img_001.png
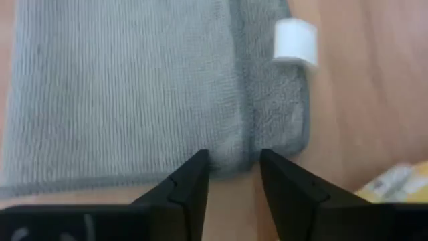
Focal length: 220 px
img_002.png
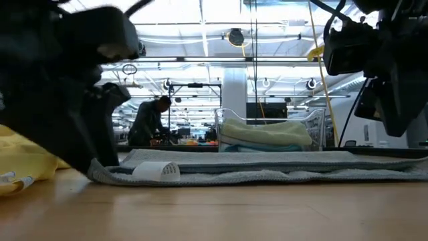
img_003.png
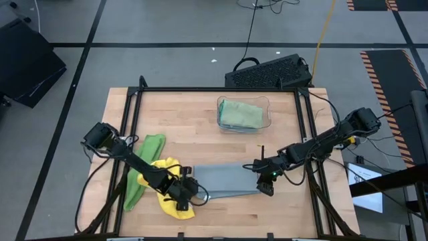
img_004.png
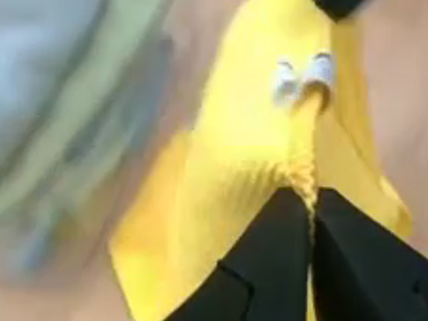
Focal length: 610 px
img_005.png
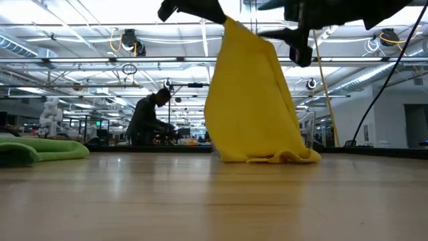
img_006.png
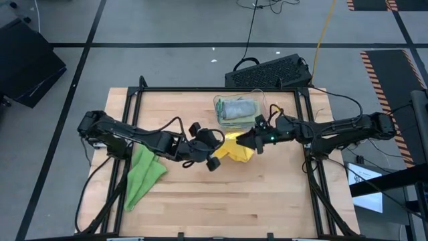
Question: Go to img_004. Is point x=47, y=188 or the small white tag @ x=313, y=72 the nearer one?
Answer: the small white tag @ x=313, y=72

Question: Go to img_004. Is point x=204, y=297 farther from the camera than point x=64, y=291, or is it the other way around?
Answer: point x=64, y=291

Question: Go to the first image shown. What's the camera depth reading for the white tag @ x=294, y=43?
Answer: 11.7 cm

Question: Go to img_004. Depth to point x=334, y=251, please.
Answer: 8.3 cm

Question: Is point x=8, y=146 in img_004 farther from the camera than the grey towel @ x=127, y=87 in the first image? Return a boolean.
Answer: true

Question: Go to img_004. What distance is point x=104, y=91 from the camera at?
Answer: 37.3 cm

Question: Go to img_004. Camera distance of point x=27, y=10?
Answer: 35.5 cm

